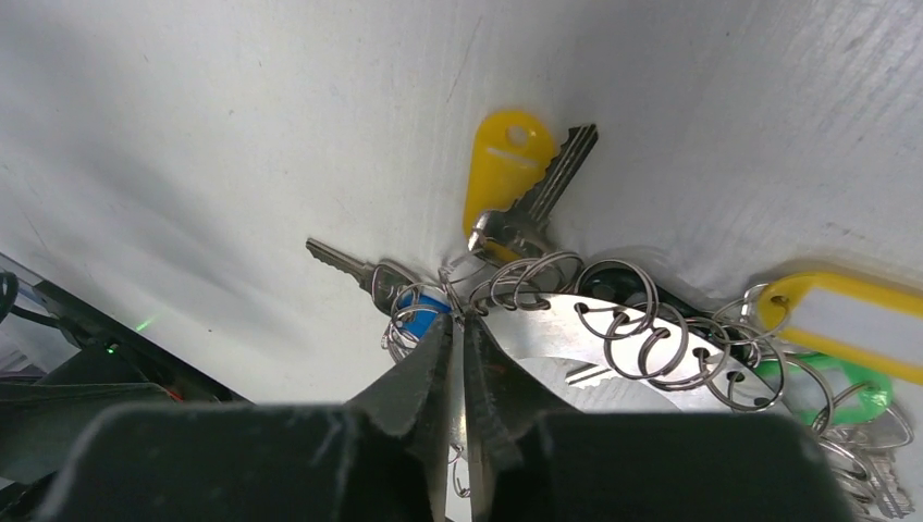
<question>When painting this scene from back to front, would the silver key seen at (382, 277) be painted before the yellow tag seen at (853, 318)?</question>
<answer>Yes</answer>
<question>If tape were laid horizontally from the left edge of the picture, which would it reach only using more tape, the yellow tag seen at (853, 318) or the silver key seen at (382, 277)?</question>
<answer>The yellow tag</answer>
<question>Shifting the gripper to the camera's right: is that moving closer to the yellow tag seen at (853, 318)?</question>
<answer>Yes</answer>
